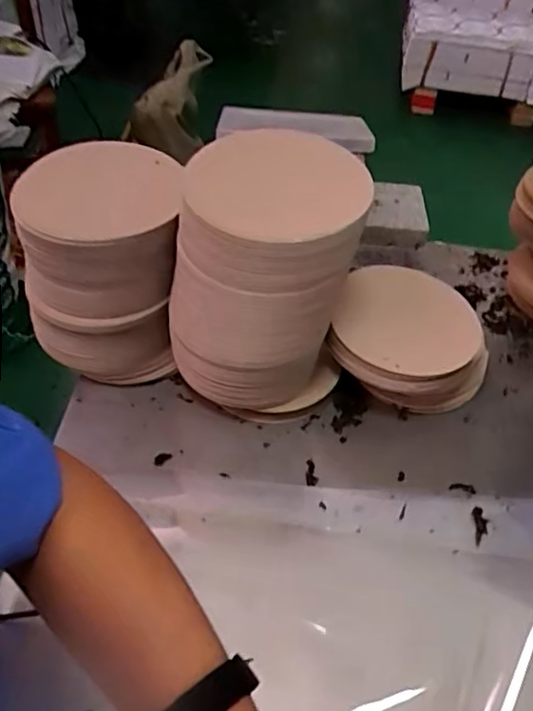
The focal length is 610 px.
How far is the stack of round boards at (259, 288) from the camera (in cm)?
57.9
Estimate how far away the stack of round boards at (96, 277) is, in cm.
62.5
